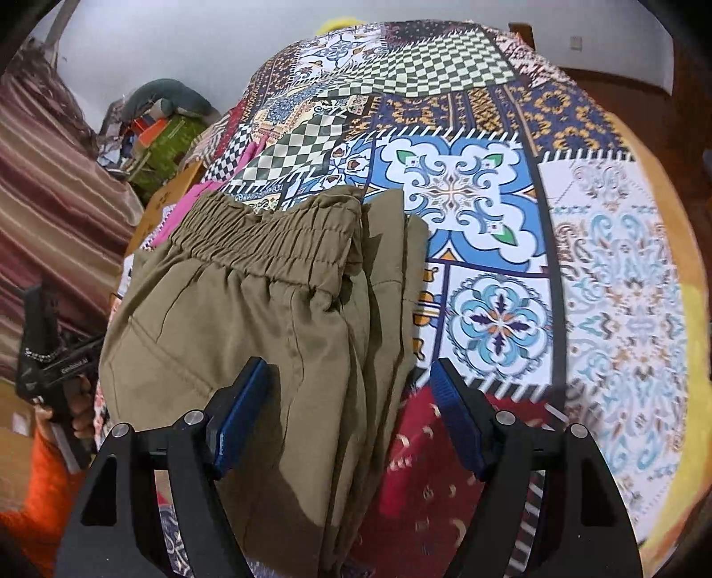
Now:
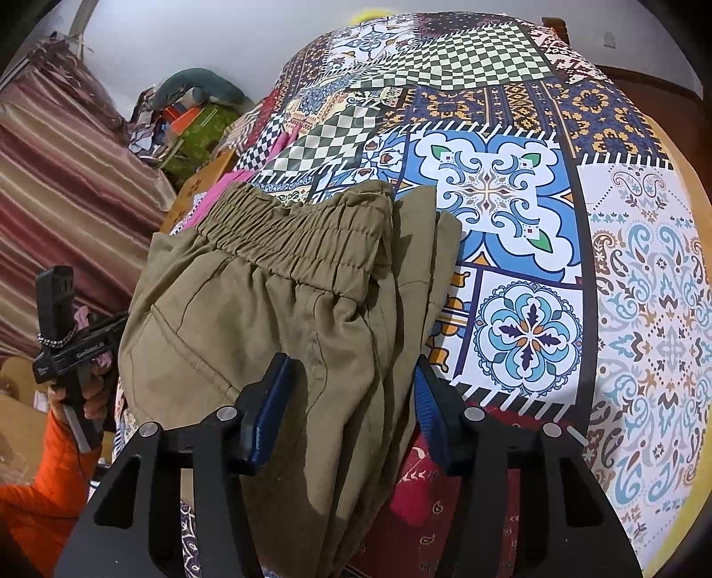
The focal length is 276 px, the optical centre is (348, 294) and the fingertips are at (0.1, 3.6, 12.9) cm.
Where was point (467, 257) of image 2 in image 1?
[434, 254]
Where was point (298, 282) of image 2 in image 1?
[273, 280]
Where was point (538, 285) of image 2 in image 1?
[505, 276]
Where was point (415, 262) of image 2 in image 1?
[386, 262]
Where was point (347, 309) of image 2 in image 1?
[323, 301]
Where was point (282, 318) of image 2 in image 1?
[259, 315]
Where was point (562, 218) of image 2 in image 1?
[525, 212]
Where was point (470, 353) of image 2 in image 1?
[444, 341]
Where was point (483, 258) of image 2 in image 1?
[450, 254]
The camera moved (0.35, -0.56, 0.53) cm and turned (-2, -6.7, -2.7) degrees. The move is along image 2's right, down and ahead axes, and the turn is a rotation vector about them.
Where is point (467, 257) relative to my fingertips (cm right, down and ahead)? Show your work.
In image 1: (434, 254)
Lens distortion: too large to triangulate
Depth by eye ≈ 14.9 cm
Right of the camera ≈ 6.9 cm
Down from the camera ≈ -2.1 cm
From the fingertips = (right, down, depth) − fingertips = (6.9, -2.1, 14.9) − (0.1, 3.6, 12.9) = (6.8, -5.7, 2.0) cm
Between the fingers? no
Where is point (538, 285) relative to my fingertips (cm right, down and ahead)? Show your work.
In image 1: (505, 276)
Lens distortion: too large to triangulate
Depth by eye ≈ 12.6 cm
Right of the camera ≈ 10.6 cm
Down from the camera ≈ -0.5 cm
From the fingertips = (right, down, depth) − fingertips = (10.6, -0.5, 12.6) − (0.1, 3.6, 12.9) = (10.5, -4.1, -0.3) cm
Between the fingers? no
